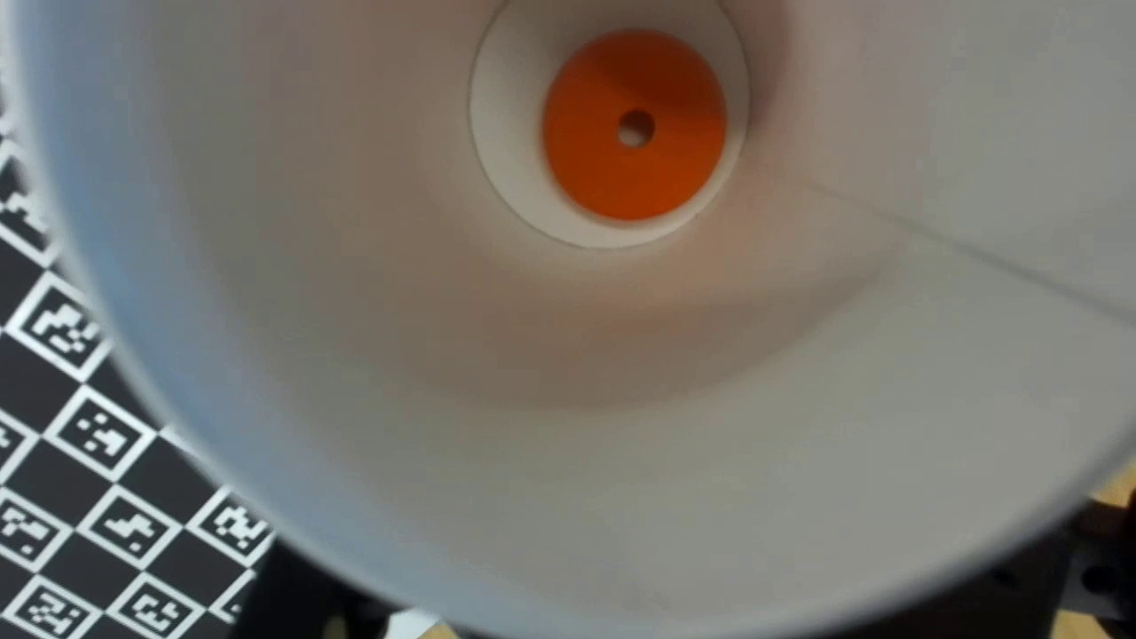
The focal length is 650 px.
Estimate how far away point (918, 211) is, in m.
0.08
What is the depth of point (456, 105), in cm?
13.0
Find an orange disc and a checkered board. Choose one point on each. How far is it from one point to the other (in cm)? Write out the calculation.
Orange disc: at (636, 100), depth ≈ 13.4 cm
Checkered board: at (136, 544), depth ≈ 17.2 cm
Offset across the image ≈ 16.5 cm
Depth offset = 17.2 - 13.4 = 3.8 cm
Total distance = √(offset across the image² + depth offset²) = √(16.5² + 3.8²) = 16.9 cm
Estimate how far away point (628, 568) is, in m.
0.06
